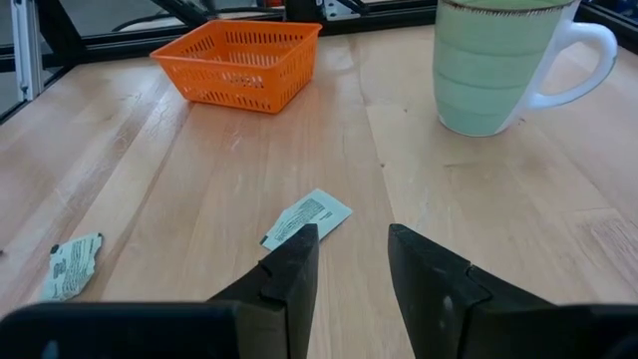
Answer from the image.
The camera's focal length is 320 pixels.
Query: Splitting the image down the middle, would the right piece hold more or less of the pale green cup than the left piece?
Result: more
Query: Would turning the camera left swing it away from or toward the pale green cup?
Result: away from
